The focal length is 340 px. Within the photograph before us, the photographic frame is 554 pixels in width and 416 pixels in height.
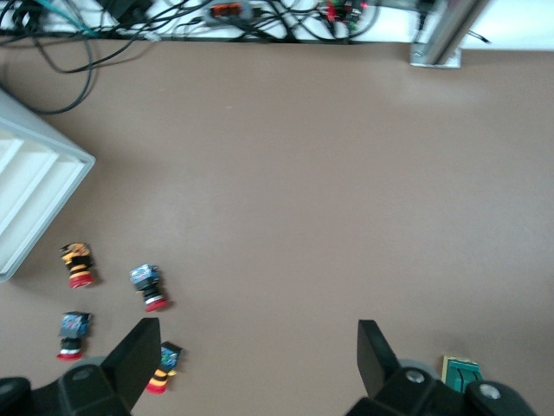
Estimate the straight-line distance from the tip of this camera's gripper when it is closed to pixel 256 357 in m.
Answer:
0.441

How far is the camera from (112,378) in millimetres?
112

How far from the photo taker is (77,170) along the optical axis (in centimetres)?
61.4

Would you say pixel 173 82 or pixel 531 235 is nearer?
pixel 531 235

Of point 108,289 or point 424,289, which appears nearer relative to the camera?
point 424,289

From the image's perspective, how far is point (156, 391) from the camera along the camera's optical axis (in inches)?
21.74

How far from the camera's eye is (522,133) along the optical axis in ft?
1.829

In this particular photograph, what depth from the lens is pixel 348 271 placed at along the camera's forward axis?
0.564m

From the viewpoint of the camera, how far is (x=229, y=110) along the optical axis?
0.616 meters

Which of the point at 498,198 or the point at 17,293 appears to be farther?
the point at 17,293

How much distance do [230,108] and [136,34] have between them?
25.2 centimetres

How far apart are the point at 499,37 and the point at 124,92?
68.9 cm

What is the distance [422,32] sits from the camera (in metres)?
0.582

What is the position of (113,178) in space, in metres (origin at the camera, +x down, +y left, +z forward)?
(-0.061, 0.311, 0.626)

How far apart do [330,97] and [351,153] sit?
110mm

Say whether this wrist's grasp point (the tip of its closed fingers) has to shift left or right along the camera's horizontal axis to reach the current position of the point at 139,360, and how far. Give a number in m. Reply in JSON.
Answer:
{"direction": "left", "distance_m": 0.044}

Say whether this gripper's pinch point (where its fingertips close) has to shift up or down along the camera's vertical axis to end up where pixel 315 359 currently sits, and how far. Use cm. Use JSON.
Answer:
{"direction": "down", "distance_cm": 18.2}

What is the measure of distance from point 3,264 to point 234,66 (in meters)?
0.553

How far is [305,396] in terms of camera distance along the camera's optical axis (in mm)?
549

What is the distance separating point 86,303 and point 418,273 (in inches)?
23.08

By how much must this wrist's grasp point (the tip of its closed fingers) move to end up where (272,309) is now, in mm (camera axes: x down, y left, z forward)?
(104, 2, 406)

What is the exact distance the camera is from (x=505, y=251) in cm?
54.1

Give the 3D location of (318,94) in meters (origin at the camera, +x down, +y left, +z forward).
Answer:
(-0.209, -0.070, 0.601)

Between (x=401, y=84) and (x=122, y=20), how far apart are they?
1.785 ft

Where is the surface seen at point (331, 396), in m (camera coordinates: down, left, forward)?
(0.302, -0.085, 0.545)
